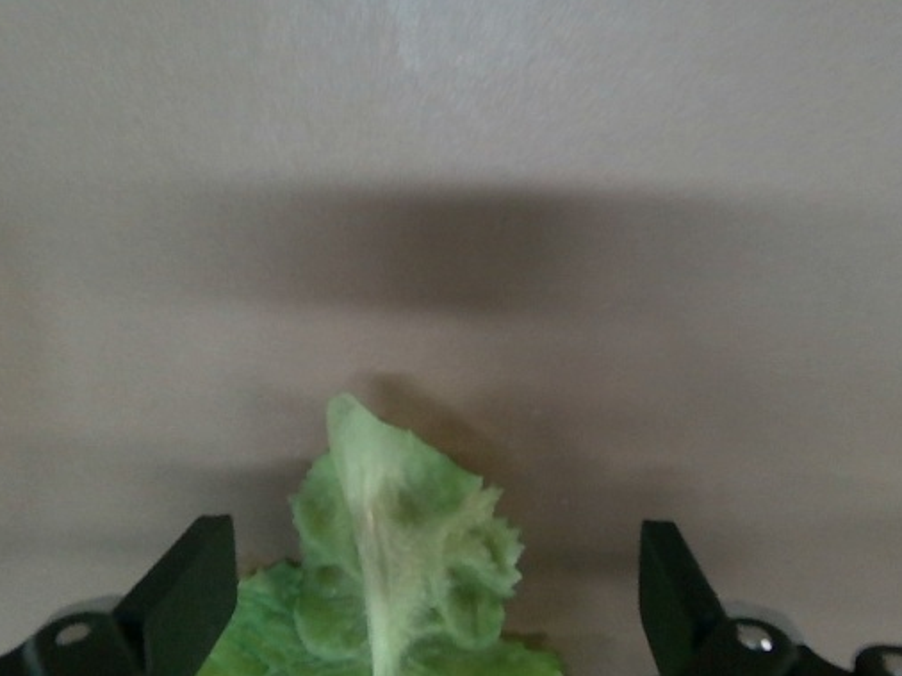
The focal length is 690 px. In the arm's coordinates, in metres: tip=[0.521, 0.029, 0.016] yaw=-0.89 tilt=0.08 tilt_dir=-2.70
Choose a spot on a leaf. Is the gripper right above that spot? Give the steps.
Leaf: at (387, 580)
Where the gripper would land: (444, 531)
Offset right in the image ≈ -0.013 m
Offset up in the image ≈ -0.011 m
Image right, in the arm's axes = (cos(yaw), sin(yaw)) = (cos(-0.89), sin(-0.89)) = (0.629, -0.777)
Image up, in the arm's axes = (-sin(yaw), cos(yaw)) = (0.777, 0.629)
Move = offset right · image right + offset up · image up = -0.013 · (0.629, -0.777) + (-0.011) · (0.777, 0.629) = (-0.017, 0.003) m
Goal = tip + move = (0.521, 0.029) + (-0.017, 0.003) = (0.504, 0.032) m
Distance to move = √((-0.017)² + 0.003²) = 0.017 m
Lined up (within 0.02 m)? 0.017 < 0.02, so yes
